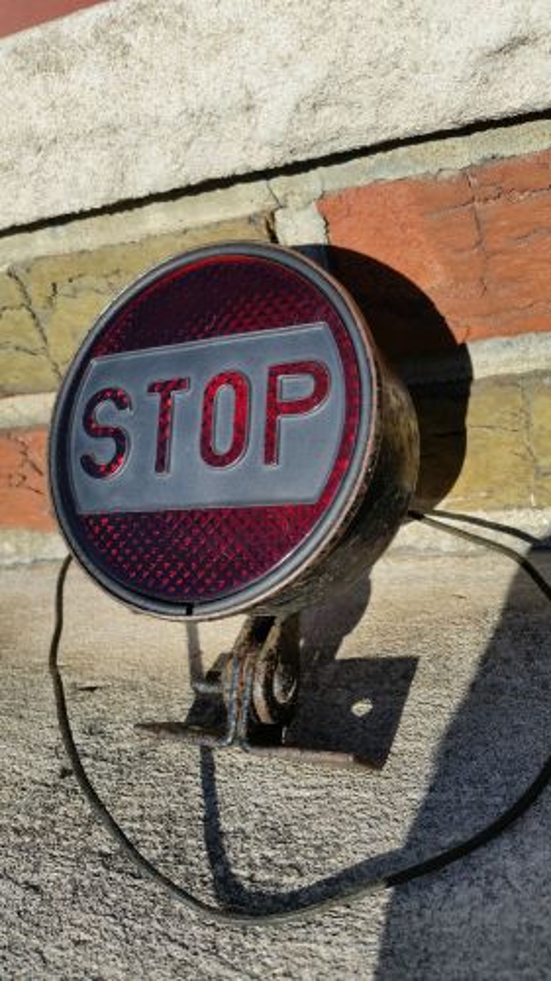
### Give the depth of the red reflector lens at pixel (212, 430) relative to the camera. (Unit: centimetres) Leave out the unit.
37.8

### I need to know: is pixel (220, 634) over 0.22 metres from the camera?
Yes.

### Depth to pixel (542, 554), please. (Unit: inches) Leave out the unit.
17.6

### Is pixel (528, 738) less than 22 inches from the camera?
Yes.

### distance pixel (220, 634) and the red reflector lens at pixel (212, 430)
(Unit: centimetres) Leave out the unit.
10.0

